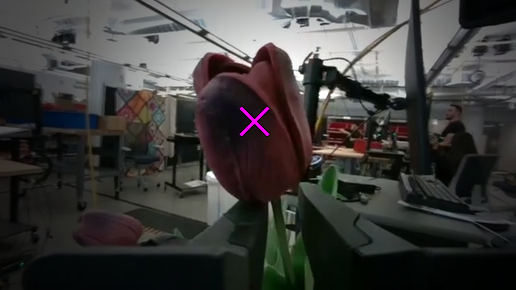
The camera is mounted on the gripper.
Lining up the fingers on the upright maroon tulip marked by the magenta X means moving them 12 millimetres to the left and 33 millimetres up.
